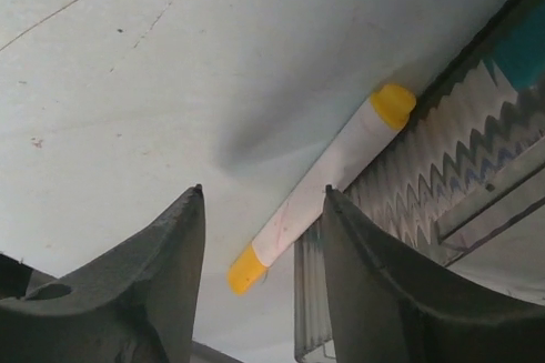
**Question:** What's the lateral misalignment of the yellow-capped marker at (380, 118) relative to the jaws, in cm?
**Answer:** 3.2 cm to the right

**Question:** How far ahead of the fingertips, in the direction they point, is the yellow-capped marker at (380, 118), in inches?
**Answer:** 0.3 in

